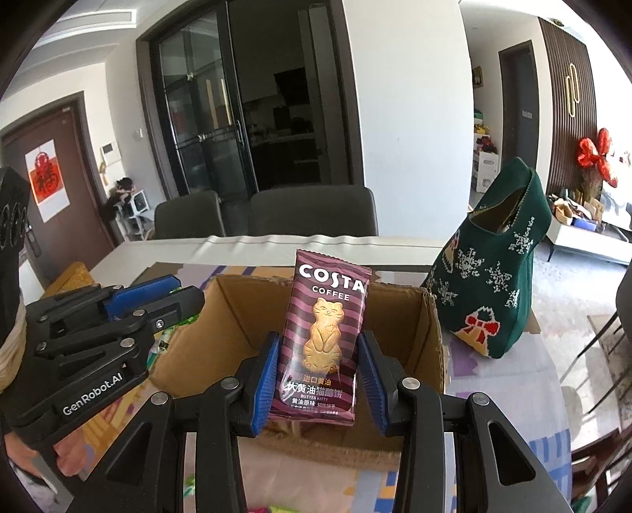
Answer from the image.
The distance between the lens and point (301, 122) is 288.0 cm.
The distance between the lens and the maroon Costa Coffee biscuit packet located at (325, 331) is 10.9 cm.
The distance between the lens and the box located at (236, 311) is 28.5 cm.
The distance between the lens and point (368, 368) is 9.0 cm.
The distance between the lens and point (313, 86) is 112.5 cm.
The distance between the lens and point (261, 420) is 6.7 cm.
